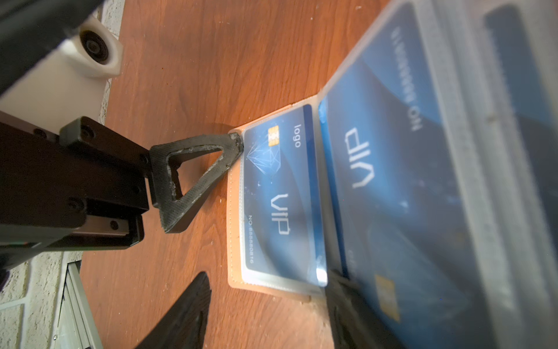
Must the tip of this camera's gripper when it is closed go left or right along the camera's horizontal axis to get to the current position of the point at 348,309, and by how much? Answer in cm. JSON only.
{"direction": "right", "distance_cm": 3.0}

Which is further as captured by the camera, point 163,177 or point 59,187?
point 163,177

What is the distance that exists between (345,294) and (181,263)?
0.151 metres

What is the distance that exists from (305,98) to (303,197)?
0.185 feet

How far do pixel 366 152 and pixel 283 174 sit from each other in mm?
45

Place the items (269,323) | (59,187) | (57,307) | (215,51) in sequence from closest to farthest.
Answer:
(59,187) < (269,323) < (215,51) < (57,307)

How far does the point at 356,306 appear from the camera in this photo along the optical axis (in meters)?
0.073

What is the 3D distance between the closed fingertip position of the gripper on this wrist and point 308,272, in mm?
19

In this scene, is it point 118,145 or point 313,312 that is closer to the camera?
point 313,312

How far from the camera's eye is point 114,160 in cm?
13.2

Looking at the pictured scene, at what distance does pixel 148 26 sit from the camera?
0.279m

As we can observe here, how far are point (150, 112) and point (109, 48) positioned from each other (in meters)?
0.110

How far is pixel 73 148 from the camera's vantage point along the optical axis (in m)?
0.113

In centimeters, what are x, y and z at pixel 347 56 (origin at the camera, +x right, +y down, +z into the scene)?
(4.1, -5.5, 10.1)

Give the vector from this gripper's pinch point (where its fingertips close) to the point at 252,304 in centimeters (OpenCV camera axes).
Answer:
(-1.2, 3.0, 3.2)

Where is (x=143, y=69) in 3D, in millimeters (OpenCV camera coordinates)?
(-178, -135, 278)

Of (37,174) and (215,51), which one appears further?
(215,51)

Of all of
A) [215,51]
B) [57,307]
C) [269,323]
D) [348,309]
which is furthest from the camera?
[57,307]

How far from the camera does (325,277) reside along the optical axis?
87 millimetres

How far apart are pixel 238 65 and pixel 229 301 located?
16.6 cm

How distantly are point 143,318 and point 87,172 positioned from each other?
0.181m

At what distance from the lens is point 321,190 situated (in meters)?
0.091

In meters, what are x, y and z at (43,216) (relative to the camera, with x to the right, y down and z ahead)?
(-0.099, 0.018, 0.085)

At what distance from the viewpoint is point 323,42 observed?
0.366 feet

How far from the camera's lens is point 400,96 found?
0.063 meters

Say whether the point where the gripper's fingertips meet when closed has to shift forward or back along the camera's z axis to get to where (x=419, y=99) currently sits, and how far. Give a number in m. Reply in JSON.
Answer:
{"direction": "back", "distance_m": 0.037}

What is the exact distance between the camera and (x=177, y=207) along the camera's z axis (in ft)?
0.478
